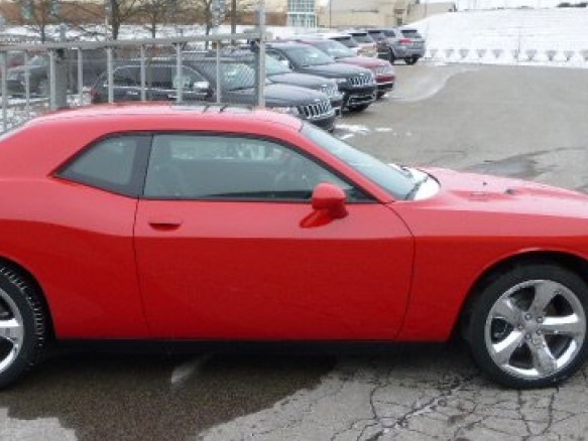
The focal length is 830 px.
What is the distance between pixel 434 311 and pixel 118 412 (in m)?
1.60

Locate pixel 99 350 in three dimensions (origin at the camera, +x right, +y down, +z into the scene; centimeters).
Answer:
(-99, 66, 417)

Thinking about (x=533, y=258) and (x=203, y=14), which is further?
(x=203, y=14)

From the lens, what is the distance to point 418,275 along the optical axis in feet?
13.4

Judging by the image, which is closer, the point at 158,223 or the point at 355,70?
the point at 158,223

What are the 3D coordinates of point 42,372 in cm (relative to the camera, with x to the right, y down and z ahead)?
(-135, 82, 438)

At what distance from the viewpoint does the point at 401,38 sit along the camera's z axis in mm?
40222

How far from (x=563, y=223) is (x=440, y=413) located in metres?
1.11

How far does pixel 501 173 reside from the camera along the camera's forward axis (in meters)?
10.9

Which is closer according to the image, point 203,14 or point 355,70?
point 355,70

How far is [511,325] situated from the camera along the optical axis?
4226 millimetres

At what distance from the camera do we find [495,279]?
418 centimetres

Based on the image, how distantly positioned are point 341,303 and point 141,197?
1.10 meters

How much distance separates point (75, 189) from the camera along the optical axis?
4.03 metres

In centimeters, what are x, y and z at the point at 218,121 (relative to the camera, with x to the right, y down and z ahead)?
(-39, -51, 424)

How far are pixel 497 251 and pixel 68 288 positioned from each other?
208 centimetres

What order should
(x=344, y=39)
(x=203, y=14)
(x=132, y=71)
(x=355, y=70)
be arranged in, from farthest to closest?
1. (x=344, y=39)
2. (x=203, y=14)
3. (x=355, y=70)
4. (x=132, y=71)

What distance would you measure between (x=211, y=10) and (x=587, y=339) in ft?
70.1

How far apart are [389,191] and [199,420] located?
1464 millimetres

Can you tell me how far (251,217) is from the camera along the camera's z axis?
3998 millimetres

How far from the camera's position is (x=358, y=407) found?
404cm

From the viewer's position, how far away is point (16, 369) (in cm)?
405

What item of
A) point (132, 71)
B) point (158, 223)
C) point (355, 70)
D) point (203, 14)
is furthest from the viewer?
point (203, 14)
